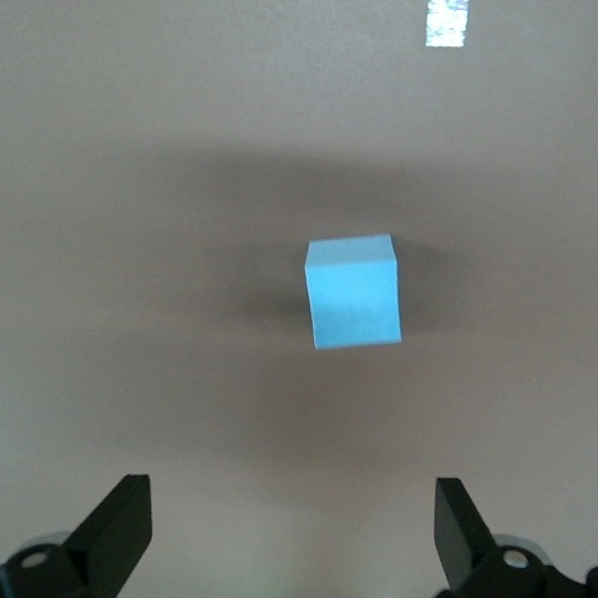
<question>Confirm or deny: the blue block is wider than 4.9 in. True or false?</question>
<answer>False</answer>
